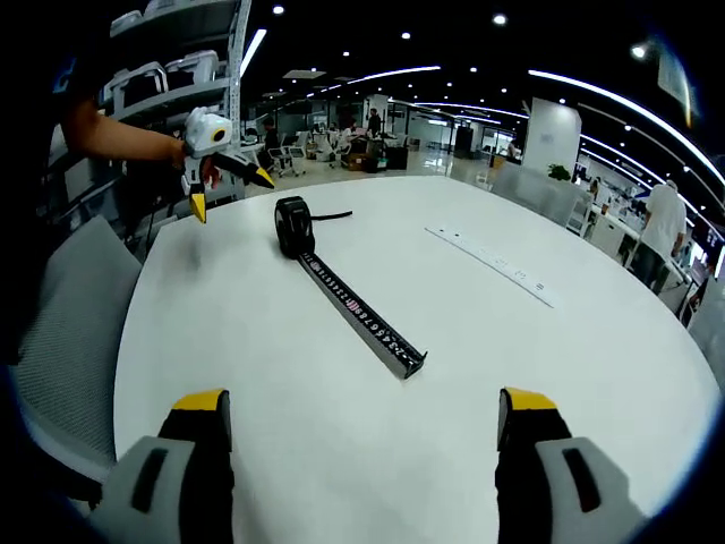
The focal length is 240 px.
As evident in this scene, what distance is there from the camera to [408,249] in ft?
1.321

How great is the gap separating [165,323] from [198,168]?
0.243 m

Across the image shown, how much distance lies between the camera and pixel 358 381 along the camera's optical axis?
203 mm

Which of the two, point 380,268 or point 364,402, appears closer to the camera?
point 364,402

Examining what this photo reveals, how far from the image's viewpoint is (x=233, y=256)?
363 mm

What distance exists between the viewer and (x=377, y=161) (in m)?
4.464

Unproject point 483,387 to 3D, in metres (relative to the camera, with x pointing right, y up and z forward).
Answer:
(0.113, -0.104, 0.196)

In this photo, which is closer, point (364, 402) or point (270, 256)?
point (364, 402)

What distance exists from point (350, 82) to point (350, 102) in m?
0.624

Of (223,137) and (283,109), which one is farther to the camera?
(283,109)

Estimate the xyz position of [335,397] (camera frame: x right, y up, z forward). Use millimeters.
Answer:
(-26, -101, 188)

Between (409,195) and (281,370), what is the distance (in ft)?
2.025

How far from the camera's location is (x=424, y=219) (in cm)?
52.6

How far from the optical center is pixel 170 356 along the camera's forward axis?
0.193 metres

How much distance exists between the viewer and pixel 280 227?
35.6 centimetres

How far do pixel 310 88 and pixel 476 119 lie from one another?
14.830 ft

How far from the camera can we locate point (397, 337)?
0.746 feet
